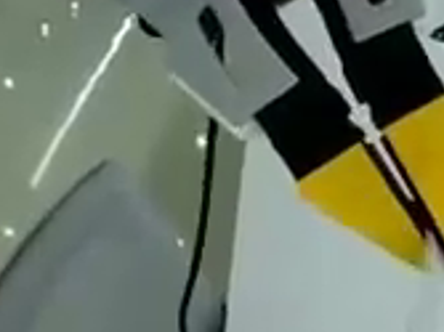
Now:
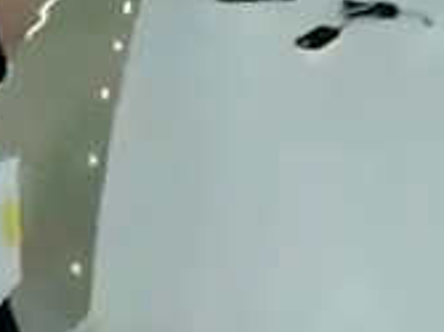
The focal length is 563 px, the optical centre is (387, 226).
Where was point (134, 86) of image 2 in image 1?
hidden
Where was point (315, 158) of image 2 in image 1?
out of view
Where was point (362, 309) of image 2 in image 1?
out of view
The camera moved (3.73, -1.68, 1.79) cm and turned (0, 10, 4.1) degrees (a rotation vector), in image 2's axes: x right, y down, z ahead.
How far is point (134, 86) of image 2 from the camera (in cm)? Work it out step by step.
Same point in image 1: hidden, so can't triangulate
Estimated depth ≈ 69.1 cm
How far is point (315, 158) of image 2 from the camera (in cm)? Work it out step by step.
Same point in image 1: out of view, so can't triangulate
Estimated depth ≈ 66.7 cm
